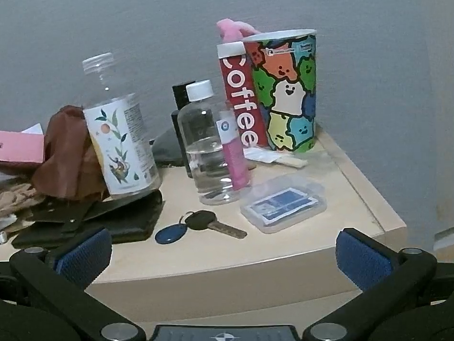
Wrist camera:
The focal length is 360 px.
Distance of the key located at (203, 219) from the lens? No need to be exact. Answer in a sentence. The range from the camera to the key located at (203, 219) is 320 mm.
What gripper opening do I need for the cartoon cup located at (284, 63)? No need to be exact. Tell me briefly. The cartoon cup located at (284, 63) measures 73 mm across.
Give the true size of the cartoon cup located at (284, 63) along its longest axis. No need to be exact. Answer in a sentence. A ruler laid along the cartoon cup located at (284, 63) would read about 146 mm.
Checking: how far is the cartoon cup located at (284, 63) from the black wallet located at (129, 219)? No need to be exact. Answer in a sentence. The distance from the cartoon cup located at (284, 63) to the black wallet located at (129, 219) is 237 mm.
